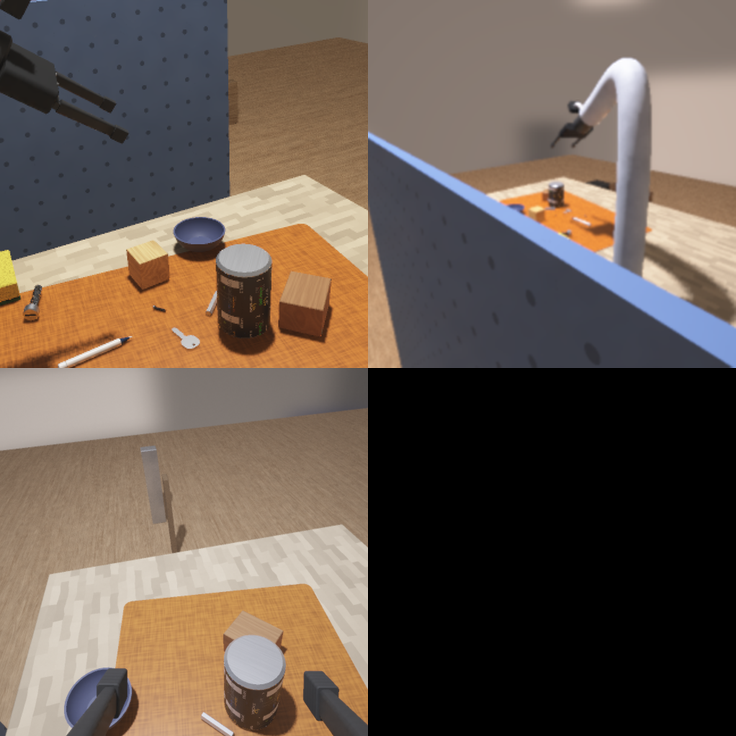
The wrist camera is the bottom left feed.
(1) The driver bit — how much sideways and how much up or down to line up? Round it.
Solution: 0.02 meters to the right and 0.18 meters down
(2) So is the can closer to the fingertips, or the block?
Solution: the can
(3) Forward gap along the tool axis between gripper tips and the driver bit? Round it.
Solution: roughly 0.26 meters
